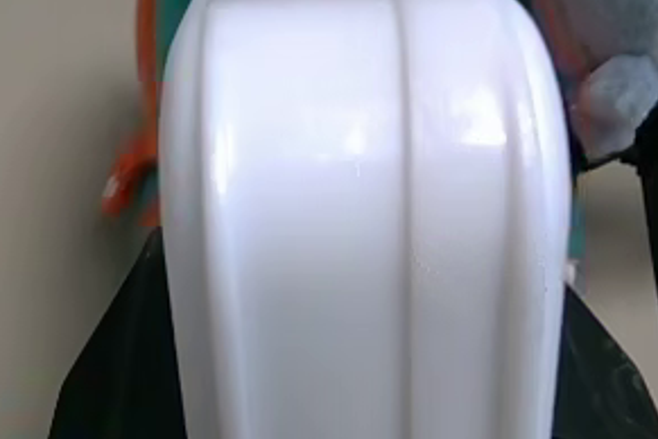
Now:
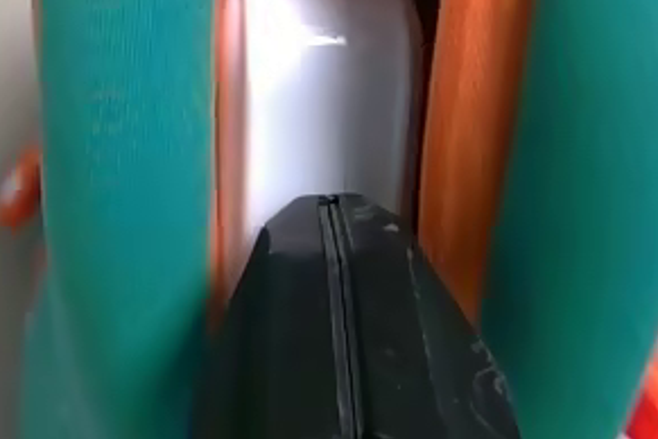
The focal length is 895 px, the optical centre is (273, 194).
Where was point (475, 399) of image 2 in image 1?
on the gripper
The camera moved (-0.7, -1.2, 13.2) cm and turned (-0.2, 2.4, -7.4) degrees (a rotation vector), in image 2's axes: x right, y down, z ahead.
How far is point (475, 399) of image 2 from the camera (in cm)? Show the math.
Same point in image 1: it moves with the camera, so can't triangulate
Estimated depth ≈ 8.2 cm
